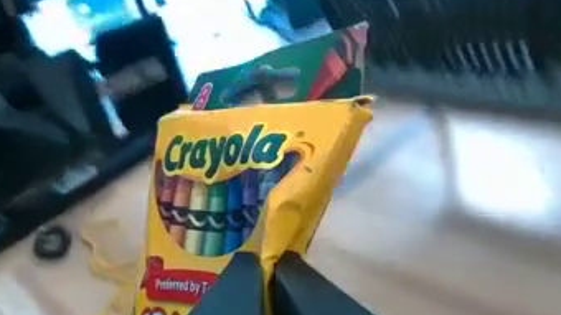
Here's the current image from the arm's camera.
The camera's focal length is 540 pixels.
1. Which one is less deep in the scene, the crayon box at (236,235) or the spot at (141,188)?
I'd say the crayon box at (236,235).
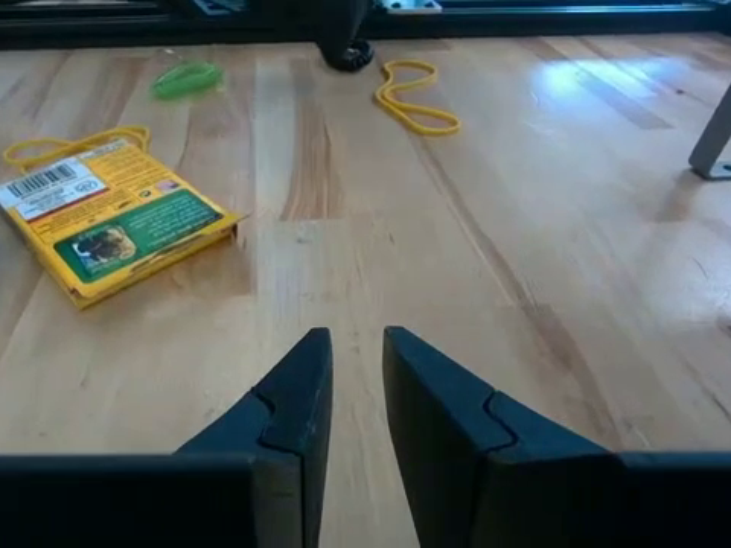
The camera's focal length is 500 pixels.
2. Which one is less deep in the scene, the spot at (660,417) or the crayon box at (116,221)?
I'd say the spot at (660,417).
